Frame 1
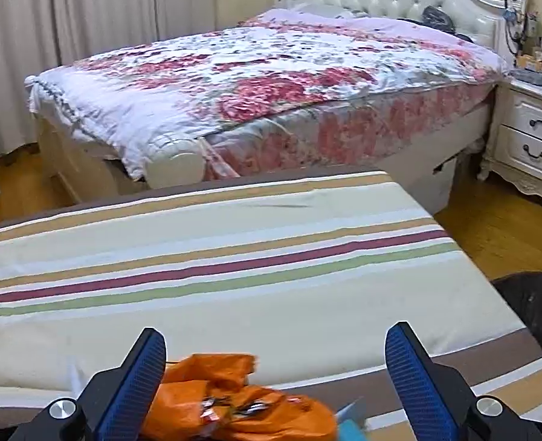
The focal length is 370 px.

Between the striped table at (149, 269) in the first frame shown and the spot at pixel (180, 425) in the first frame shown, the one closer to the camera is the spot at pixel (180, 425) in the first frame shown.
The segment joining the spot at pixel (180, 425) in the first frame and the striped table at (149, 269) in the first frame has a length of 185 mm.
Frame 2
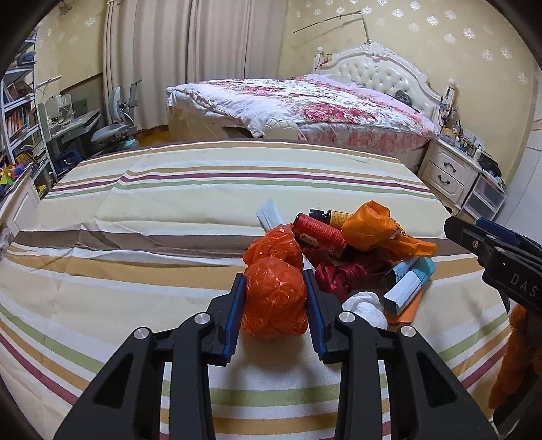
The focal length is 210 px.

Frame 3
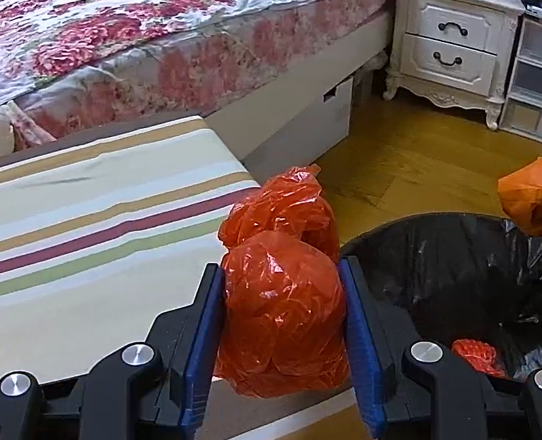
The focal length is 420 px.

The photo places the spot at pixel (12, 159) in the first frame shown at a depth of 2288 mm.
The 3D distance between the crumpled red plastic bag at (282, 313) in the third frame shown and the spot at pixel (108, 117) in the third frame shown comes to 605 mm.
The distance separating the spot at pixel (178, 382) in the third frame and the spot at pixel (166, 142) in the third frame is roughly 291 mm.
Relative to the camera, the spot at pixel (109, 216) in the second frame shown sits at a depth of 199 mm.
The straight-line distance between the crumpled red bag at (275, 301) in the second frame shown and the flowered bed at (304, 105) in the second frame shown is 727 mm.
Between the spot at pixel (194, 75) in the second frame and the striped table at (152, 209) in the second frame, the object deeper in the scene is the spot at pixel (194, 75) in the second frame.
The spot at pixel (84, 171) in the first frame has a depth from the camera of 1097 mm.
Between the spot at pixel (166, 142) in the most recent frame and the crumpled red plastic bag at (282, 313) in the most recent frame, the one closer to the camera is the crumpled red plastic bag at (282, 313) in the most recent frame.
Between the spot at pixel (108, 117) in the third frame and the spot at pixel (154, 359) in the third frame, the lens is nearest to the spot at pixel (154, 359) in the third frame.
